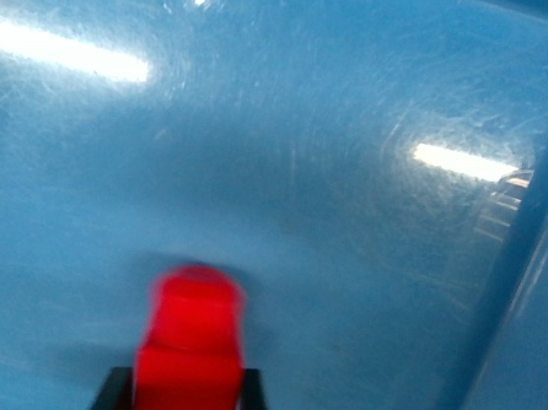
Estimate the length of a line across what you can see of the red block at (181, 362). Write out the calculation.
True span ~ 3.1 cm
Opposite edges: (137, 358), (243, 368)
Span in pixels = sqrt((243 - 137)**2 + (368 - 358)**2) = 106 px
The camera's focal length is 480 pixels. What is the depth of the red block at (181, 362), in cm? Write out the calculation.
Distance = focal length * true span / span in pixels = 480 * 3.1 / 106 = 14.0 cm
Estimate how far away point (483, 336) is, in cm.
17.5
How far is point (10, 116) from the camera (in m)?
0.15
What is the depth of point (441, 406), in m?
0.18
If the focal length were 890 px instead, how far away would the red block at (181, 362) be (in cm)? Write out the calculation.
Distance = focal length * true span / span in pixels = 890 * 3.1 / 106 = 26.0 cm
